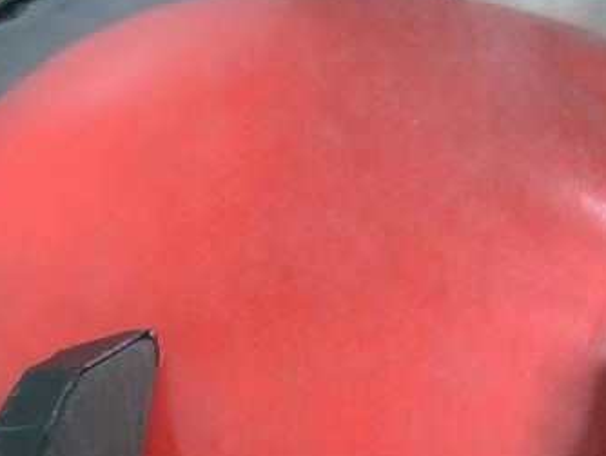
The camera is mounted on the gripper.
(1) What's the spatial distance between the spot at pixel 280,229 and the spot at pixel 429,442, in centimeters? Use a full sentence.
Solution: The distance separating the spot at pixel 280,229 and the spot at pixel 429,442 is roughly 4.4 cm.
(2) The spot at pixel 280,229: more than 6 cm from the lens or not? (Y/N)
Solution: Y
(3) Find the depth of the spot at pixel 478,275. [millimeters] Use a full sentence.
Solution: Relative to the camera, the spot at pixel 478,275 sits at a depth of 116 mm.
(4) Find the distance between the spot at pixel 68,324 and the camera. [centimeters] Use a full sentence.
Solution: The z-distance from the camera to the spot at pixel 68,324 is 11.1 cm.
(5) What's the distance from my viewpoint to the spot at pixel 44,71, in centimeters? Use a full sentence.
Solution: The distance between the lens and the spot at pixel 44,71 is 15.1 cm.
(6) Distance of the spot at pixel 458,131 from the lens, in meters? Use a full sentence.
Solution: The camera sees the spot at pixel 458,131 at a depth of 0.135 m.
